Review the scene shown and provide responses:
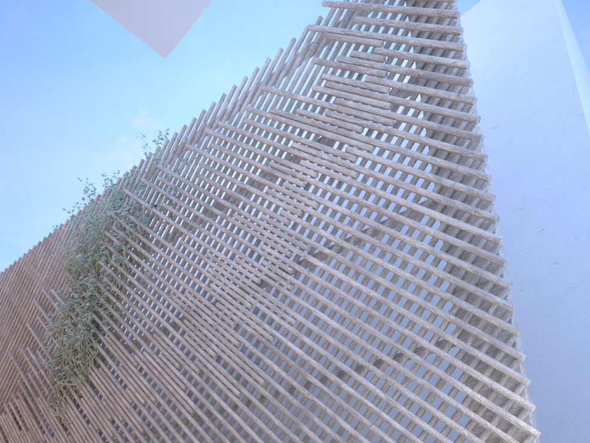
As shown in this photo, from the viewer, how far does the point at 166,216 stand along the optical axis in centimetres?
416

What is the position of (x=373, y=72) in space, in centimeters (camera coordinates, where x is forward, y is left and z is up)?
(337, -45, 78)

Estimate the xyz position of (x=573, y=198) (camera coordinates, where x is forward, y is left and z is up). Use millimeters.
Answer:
(3278, -1693, 122)

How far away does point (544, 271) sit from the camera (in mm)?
3171

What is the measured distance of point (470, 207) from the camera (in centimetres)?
252

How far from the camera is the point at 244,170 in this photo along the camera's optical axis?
376cm

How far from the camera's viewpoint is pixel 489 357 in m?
2.09

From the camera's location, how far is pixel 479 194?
99.5 inches

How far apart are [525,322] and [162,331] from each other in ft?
8.30

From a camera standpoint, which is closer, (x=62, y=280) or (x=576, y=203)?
(x=576, y=203)

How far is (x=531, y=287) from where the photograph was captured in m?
3.17

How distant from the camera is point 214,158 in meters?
4.05

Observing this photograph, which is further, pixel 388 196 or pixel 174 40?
pixel 174 40

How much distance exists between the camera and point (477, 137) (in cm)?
269

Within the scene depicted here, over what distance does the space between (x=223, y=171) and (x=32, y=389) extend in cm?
276

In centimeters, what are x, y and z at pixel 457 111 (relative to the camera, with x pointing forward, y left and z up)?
(285, -81, 50)

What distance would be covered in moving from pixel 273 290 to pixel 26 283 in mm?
2814

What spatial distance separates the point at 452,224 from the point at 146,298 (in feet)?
8.21

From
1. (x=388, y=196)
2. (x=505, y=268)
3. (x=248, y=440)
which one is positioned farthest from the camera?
(x=248, y=440)

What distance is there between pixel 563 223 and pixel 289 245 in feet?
5.52

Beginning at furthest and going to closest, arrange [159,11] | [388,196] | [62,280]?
[62,280] → [159,11] → [388,196]

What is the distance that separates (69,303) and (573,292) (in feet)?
13.2

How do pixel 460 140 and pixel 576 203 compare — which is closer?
pixel 460 140
